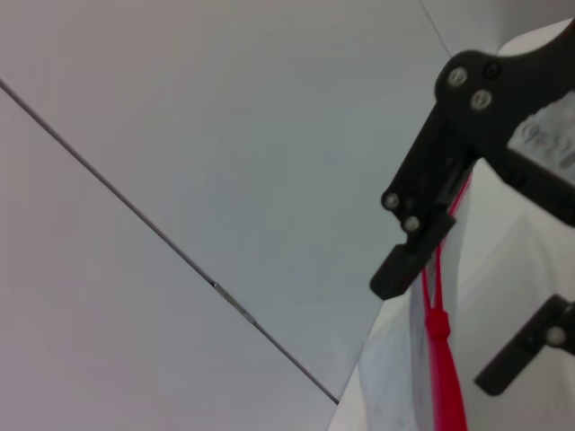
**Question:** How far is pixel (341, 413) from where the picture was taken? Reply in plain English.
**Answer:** The depth is 46.8 centimetres.

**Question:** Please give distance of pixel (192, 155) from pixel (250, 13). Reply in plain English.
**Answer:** Just about 12.9 centimetres.

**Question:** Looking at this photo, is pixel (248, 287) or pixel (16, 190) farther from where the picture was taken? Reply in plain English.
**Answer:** Pixel (248, 287) is further.

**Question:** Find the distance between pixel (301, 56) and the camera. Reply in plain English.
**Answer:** It's about 46.8 centimetres away.

